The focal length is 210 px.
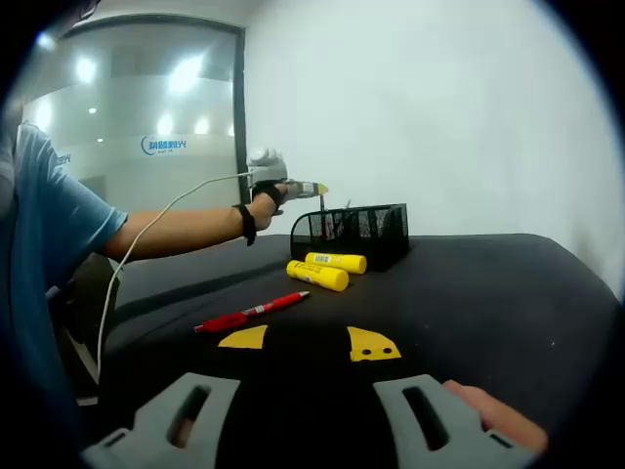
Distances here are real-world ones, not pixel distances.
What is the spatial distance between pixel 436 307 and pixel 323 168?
0.64 metres

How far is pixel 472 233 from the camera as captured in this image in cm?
42.3

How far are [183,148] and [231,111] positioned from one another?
1.260 ft

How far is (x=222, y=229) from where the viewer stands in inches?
12.85

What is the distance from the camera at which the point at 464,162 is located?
0.40 meters

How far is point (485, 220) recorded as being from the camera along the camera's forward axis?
0.39 m

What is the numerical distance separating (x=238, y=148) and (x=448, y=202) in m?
1.05

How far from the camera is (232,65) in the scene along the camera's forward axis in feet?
3.15

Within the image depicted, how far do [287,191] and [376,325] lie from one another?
0.30 meters

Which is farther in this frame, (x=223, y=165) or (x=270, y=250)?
(x=223, y=165)

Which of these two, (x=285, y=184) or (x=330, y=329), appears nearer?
(x=330, y=329)

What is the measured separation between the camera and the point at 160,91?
673 millimetres

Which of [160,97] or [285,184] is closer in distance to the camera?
[285,184]

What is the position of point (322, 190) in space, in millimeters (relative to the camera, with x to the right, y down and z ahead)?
(28, -100, 468)

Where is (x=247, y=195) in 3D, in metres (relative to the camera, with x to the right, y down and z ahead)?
(-0.343, -0.206, 1.078)

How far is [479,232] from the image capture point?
40.8 centimetres

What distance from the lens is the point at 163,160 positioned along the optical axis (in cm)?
76.3
